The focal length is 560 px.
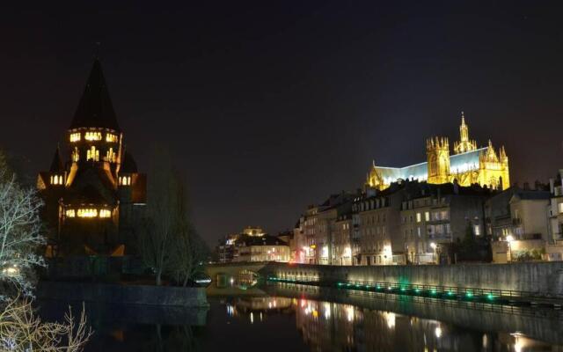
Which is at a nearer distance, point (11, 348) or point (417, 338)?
point (11, 348)

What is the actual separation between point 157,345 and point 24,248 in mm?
15962

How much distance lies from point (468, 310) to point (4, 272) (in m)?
44.2

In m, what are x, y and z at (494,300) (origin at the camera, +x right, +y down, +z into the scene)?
(21.73, 12.68, 57.47)

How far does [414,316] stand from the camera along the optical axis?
55.3 metres

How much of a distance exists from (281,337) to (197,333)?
7.75m

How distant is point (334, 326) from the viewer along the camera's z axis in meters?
53.7

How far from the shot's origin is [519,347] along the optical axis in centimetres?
3744

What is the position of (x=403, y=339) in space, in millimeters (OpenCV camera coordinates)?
(9541, 12779, 44188)

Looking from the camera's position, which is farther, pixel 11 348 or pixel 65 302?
pixel 65 302

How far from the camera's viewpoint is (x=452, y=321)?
50.2 metres

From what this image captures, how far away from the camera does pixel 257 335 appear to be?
2013 inches

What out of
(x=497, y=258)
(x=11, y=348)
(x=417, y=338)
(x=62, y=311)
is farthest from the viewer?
(x=497, y=258)

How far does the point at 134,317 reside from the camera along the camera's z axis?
6000 centimetres

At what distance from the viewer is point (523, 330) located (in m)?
42.9

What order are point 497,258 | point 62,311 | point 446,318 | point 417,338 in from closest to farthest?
point 417,338 → point 446,318 → point 62,311 → point 497,258

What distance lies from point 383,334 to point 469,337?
23.3ft

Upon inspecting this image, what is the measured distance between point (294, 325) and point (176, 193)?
82.3ft

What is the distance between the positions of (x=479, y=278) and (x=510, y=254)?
13.2 m

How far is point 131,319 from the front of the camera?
58.9 m

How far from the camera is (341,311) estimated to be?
64250 millimetres

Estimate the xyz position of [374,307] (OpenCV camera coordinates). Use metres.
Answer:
(10.71, 15.18, 65.12)

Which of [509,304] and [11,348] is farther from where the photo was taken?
[509,304]
